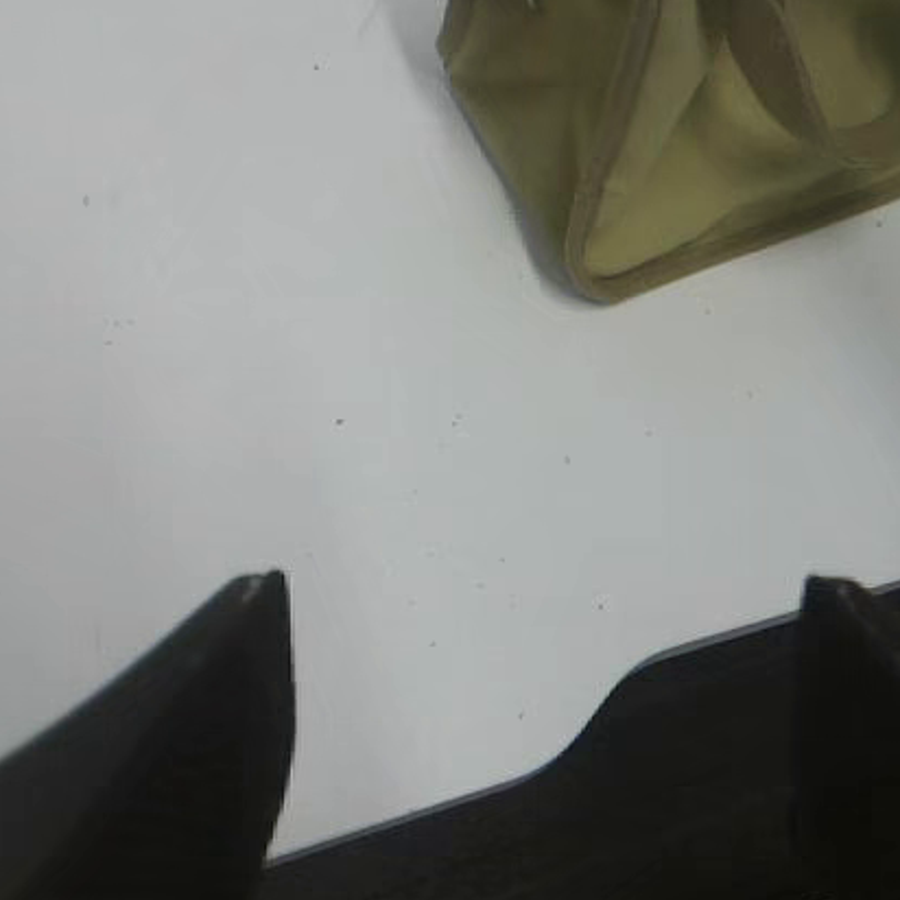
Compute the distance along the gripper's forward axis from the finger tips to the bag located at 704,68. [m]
Around 0.289 metres to go.
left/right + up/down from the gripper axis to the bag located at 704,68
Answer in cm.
Move 5.7 centimetres to the right and 4.0 centimetres up.
